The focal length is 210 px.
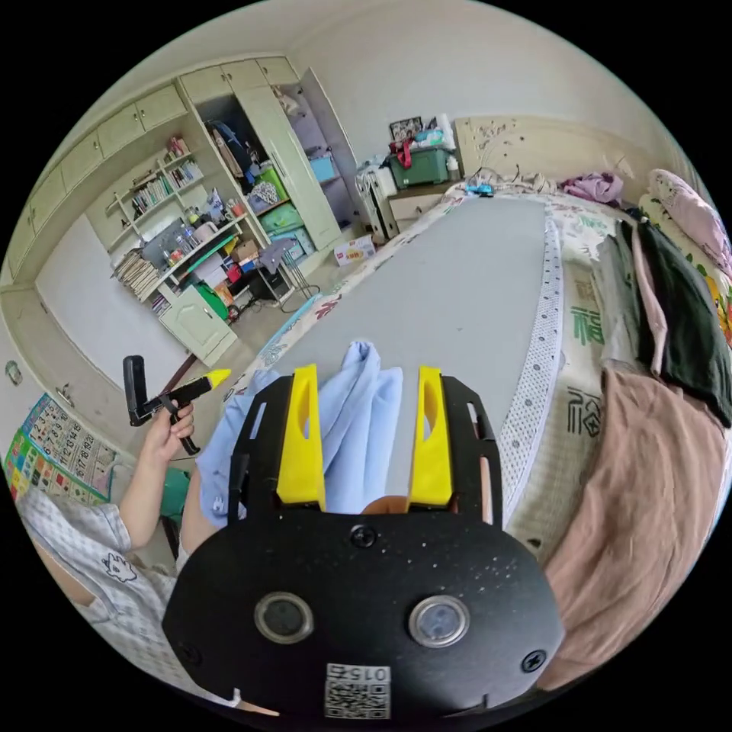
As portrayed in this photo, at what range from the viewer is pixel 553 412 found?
23.1cm

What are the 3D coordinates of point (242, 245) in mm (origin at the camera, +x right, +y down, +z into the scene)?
(-1217, -1220, 1712)

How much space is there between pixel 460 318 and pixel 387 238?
2.002 m

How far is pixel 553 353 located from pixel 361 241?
6.752 feet

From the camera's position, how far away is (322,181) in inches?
75.97

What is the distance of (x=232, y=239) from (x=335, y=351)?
87.80 inches

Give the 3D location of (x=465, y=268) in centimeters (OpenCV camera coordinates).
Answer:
(26.4, -26.6, 49.6)

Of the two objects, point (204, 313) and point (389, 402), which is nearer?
point (389, 402)

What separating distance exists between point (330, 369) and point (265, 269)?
5.684ft

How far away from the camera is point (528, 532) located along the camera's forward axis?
161 millimetres

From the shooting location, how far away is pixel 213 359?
1799mm

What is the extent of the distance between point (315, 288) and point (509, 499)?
2.108 m

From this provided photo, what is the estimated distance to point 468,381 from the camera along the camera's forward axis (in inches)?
11.84

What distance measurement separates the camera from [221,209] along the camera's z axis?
150.3 centimetres

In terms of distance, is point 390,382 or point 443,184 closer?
point 390,382

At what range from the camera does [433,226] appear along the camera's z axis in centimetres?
80.0

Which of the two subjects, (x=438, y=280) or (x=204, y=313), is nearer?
(x=438, y=280)

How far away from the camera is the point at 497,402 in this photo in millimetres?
264

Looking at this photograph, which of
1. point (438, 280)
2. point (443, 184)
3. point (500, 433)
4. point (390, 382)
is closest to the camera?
point (500, 433)

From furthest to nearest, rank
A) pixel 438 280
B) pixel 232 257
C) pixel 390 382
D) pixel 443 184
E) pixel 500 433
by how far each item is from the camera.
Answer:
pixel 232 257 > pixel 443 184 > pixel 438 280 > pixel 390 382 > pixel 500 433

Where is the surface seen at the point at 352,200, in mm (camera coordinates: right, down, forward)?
(-168, -2220, 2321)

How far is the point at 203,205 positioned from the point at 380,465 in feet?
9.255

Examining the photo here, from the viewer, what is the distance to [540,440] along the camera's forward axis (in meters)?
0.218
